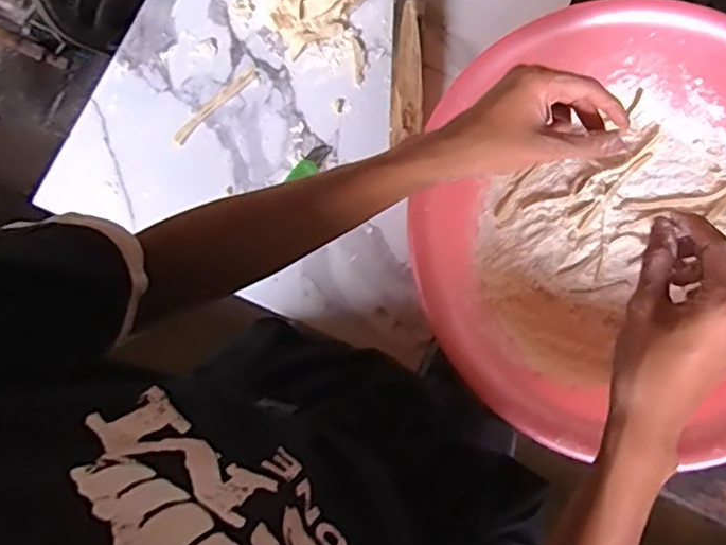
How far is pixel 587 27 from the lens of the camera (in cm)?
55.4

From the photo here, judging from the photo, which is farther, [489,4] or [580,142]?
[489,4]

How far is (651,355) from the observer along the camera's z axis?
0.361m

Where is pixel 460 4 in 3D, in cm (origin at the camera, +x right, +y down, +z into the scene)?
(11.2, -30.9, 68.4)

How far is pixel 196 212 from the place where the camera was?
1.494ft

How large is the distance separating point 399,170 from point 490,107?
2.98 inches

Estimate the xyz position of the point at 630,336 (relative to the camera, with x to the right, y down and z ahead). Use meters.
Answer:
(0.167, 0.040, 0.377)

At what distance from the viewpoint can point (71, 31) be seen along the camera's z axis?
31.65 inches

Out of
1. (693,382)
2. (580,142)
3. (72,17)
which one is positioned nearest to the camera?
(693,382)

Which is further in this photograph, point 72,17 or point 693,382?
point 72,17

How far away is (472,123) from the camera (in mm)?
414

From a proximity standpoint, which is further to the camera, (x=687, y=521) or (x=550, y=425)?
(x=687, y=521)

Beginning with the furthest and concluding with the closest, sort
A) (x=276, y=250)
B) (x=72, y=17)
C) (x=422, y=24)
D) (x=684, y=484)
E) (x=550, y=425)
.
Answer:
(x=72, y=17) > (x=422, y=24) > (x=684, y=484) > (x=550, y=425) > (x=276, y=250)

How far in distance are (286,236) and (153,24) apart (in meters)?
0.464

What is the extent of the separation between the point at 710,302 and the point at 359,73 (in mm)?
486

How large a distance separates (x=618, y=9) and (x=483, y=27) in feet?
0.577

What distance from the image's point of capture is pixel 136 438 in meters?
0.349

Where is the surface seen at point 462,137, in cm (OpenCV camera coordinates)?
(6.8, -9.2, 41.5)

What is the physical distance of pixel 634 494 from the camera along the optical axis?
37.3cm

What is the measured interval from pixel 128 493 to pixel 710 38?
1.871 feet

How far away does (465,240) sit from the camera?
2.043 ft

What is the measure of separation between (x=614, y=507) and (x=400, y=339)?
1.070 ft

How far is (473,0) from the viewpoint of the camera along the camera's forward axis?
2.247 feet
